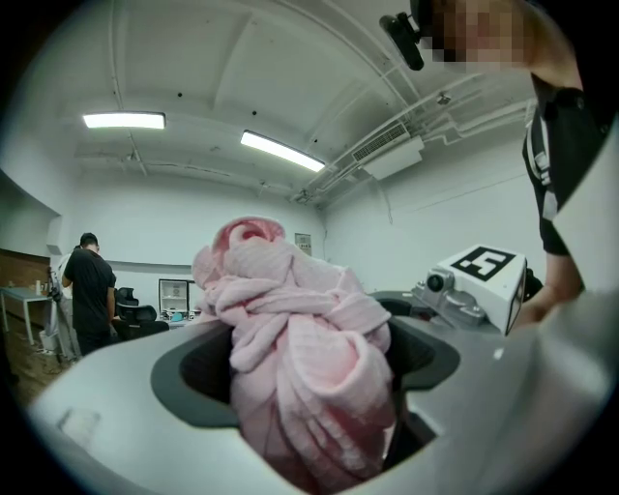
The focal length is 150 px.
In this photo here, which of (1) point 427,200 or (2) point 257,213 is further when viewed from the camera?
(2) point 257,213

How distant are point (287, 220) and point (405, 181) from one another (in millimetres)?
2470

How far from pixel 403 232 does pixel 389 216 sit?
0.404 metres

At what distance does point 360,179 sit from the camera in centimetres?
285.7

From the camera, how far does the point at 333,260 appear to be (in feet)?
11.173

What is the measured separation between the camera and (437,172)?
1709mm

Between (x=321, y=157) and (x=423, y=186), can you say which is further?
(x=321, y=157)

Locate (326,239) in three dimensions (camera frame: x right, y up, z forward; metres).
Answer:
(0.360, 0.163, 3.648)

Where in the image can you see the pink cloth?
(295, 338)

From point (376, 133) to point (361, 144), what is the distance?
289 millimetres

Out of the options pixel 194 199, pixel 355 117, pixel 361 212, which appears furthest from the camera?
pixel 361 212

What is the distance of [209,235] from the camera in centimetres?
223.6

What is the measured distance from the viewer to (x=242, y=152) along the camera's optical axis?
2082 millimetres

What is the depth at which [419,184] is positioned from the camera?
196.4 centimetres

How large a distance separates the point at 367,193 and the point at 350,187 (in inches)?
18.12

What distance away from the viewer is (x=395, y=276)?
7.394 feet

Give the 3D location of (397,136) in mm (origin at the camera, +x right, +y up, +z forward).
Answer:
(1102, 1403, 1452)

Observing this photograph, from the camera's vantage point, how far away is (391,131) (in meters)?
1.456
